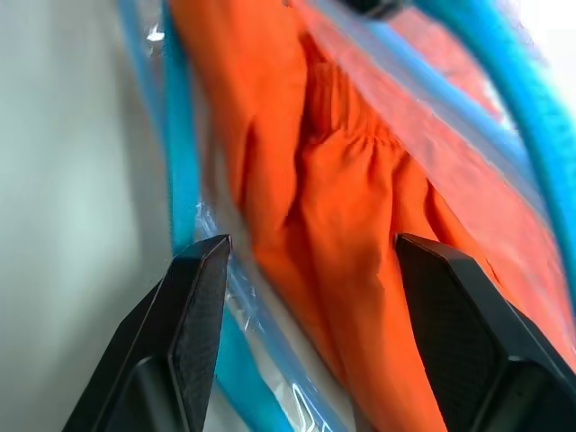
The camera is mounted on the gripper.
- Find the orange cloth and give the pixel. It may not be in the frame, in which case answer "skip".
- (352,206)
